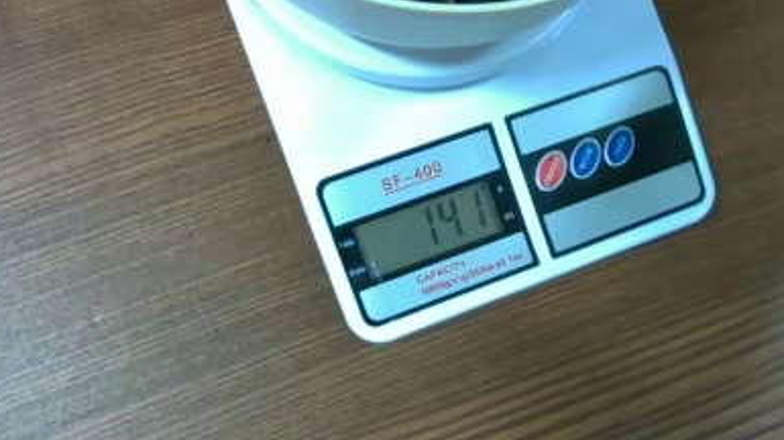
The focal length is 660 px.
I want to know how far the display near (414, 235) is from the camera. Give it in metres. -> 0.239 m.
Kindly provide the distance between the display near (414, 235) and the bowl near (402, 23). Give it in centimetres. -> 8.3 cm.
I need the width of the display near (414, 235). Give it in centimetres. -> 2.0 cm.
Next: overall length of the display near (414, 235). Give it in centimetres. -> 5.0 cm.
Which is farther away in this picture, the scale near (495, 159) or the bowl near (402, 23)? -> The scale.
